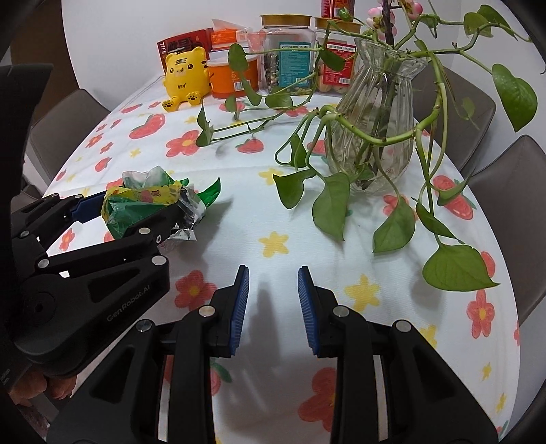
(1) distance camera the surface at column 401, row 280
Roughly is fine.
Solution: Approximately 15 cm.
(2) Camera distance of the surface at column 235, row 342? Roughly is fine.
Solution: Approximately 7 cm.
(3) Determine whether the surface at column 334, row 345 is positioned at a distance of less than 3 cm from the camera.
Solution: No.
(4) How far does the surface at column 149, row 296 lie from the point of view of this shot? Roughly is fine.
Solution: Approximately 8 cm.
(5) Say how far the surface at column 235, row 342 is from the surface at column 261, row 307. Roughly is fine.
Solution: Approximately 7 cm.
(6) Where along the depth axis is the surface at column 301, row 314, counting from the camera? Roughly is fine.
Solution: Approximately 14 cm.
